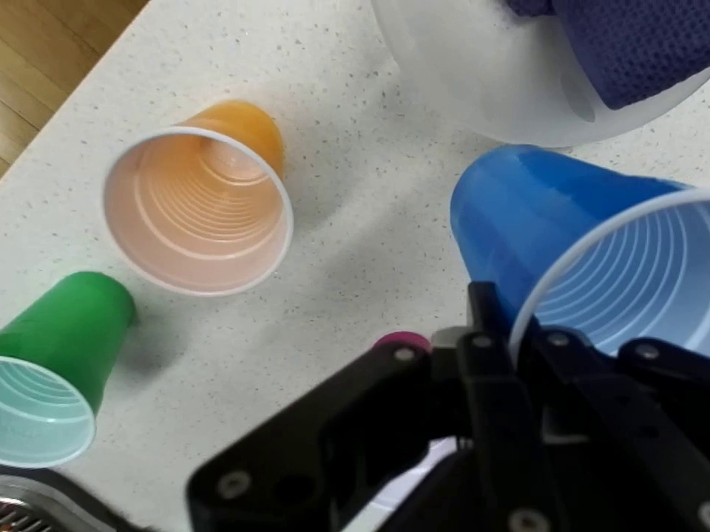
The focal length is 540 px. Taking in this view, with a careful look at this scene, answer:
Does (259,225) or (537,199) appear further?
(259,225)

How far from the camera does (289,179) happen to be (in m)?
0.39

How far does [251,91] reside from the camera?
14.00 inches

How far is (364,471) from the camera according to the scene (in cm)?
11.1

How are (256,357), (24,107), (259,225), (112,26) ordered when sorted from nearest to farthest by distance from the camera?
(259,225) < (256,357) < (112,26) < (24,107)

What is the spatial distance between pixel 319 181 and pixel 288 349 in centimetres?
15.1

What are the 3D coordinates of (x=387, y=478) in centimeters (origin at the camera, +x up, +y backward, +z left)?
(-4.6, -11.8, -0.7)

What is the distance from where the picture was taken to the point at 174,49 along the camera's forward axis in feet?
1.12

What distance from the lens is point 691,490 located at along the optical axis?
0.232ft

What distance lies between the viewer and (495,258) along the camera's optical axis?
0.529ft

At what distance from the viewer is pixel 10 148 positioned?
121.2 centimetres

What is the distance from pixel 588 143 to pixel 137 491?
50.9 centimetres

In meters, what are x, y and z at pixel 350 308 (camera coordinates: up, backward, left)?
(-0.034, -0.440, 0.003)

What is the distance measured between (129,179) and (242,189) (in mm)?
91

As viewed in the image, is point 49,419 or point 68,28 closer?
point 49,419

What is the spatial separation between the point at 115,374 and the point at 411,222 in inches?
11.05

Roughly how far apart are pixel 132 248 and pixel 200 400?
241 mm

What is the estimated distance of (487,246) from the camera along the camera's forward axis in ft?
0.56

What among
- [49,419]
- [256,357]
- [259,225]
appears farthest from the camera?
[256,357]

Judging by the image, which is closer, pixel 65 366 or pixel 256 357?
pixel 65 366

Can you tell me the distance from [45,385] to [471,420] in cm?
36.8

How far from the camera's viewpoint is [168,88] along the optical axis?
0.35 meters

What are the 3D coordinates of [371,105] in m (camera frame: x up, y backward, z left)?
(0.107, -0.360, -0.011)
